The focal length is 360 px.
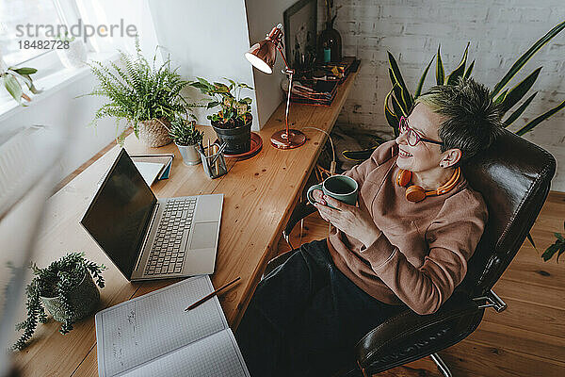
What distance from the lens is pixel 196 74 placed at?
1836 millimetres

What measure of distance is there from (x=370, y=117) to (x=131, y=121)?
5.67 ft

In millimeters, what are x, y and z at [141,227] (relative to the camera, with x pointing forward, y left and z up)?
(1198, 462, -128)

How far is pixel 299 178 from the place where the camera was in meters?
1.48

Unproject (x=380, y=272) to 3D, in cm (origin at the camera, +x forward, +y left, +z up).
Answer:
(104, -28, -24)

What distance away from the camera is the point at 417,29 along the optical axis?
229cm

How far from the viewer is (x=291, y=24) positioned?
2002mm

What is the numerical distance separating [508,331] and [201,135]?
1.69 m

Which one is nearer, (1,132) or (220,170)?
(1,132)

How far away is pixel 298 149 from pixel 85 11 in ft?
5.77

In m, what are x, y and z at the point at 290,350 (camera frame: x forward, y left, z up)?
(1.12, -0.02, -0.50)

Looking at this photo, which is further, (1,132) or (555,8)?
(555,8)

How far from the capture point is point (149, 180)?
1484 millimetres

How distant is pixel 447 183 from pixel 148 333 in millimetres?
950

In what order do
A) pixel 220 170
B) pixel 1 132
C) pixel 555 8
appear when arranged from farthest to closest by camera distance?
pixel 555 8
pixel 220 170
pixel 1 132

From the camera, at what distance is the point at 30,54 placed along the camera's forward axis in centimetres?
222

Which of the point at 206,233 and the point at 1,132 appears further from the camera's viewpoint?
the point at 206,233

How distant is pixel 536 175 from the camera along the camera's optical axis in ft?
3.18

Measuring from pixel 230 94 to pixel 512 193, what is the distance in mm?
1106

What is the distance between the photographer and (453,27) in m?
2.22

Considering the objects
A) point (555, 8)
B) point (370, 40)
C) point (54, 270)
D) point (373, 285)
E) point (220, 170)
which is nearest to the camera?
point (54, 270)

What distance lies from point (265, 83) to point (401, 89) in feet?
2.39

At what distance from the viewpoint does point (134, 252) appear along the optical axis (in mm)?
1117
